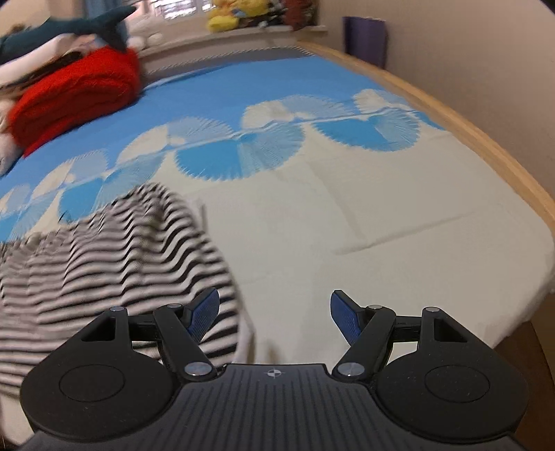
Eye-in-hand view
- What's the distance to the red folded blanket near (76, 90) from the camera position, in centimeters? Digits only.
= 59.8
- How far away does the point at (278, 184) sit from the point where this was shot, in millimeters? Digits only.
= 396
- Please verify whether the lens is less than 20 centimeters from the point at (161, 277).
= No.
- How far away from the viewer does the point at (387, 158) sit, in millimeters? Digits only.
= 431
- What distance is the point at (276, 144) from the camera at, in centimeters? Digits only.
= 47.5
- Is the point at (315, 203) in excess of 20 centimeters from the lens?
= Yes.
